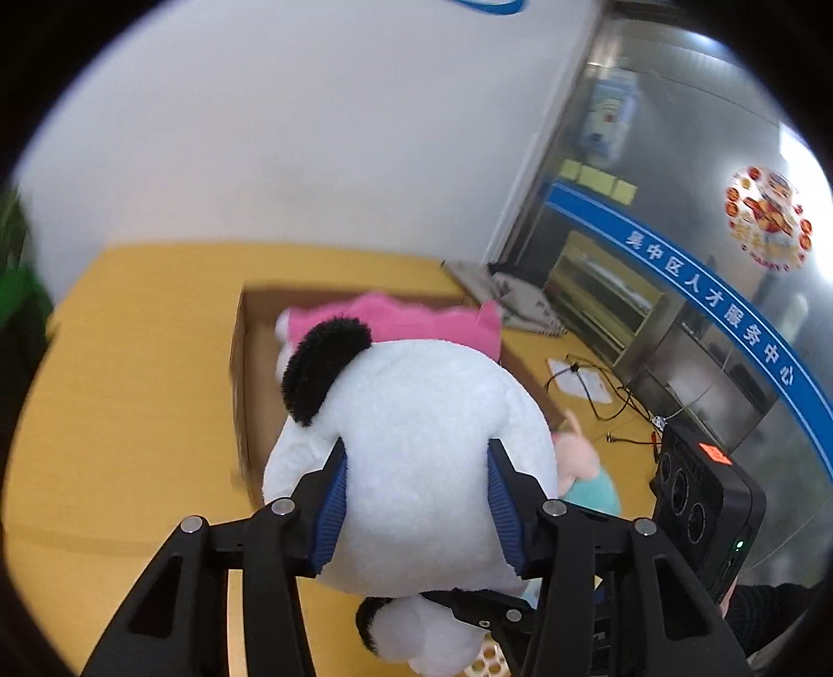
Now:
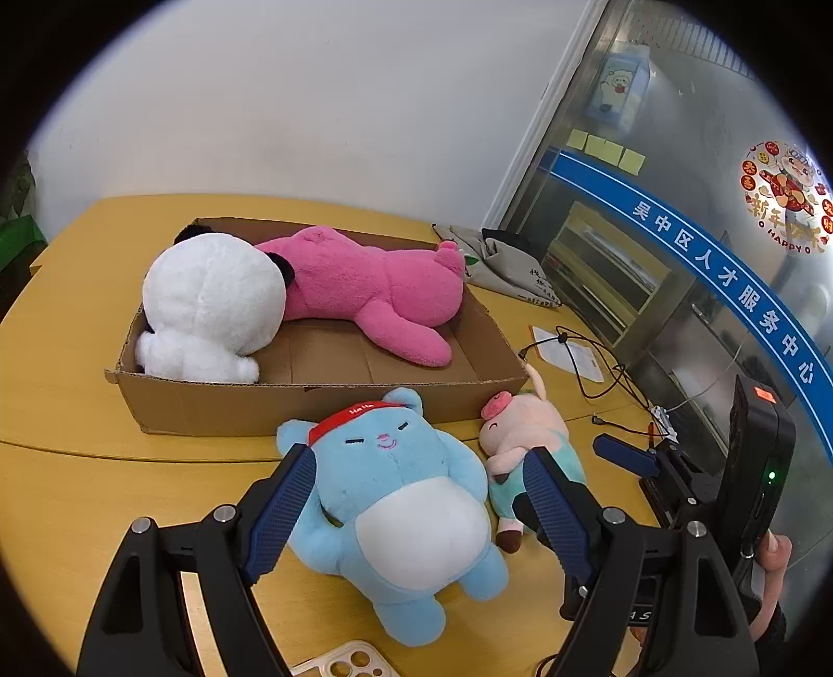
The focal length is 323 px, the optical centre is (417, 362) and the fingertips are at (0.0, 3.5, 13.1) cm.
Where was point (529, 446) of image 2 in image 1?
[572, 477]
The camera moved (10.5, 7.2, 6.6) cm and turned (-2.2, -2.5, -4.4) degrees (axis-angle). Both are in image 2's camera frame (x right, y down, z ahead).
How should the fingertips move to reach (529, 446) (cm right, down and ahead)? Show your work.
Match in image 1: (572, 477)
Lens distortion: too large to triangulate
Estimated depth: about 30.8 cm
Right of the camera: about 11.5 cm
Down from the camera: about 8.6 cm
Offset = (right, down, depth) - fingertips = (11.5, 8.6, 30.8) - (0.0, 3.5, 13.1) = (11.5, 5.1, 17.7) cm
Between the fingers? no
